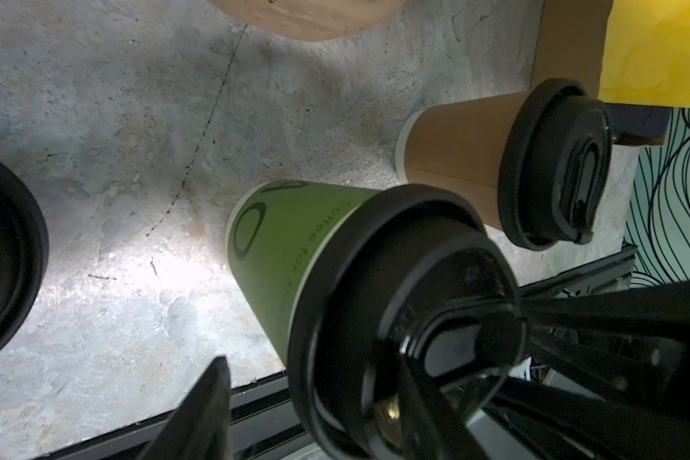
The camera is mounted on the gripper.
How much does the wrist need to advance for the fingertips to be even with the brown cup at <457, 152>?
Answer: Along the gripper's pointing direction, the brown cup at <457, 152> lies ahead of the fingertips by 120 millimeters.
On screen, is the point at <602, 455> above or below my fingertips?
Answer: The point at <602, 455> appears below the fingertips in the camera image.
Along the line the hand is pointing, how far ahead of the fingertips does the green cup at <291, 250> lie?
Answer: Along where the gripper points, the separation between its tips and the green cup at <291, 250> is 28 millimeters.
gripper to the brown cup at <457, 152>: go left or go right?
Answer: From the hand's current position, the brown cup at <457, 152> is to the right.
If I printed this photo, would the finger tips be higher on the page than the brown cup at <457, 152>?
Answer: No.
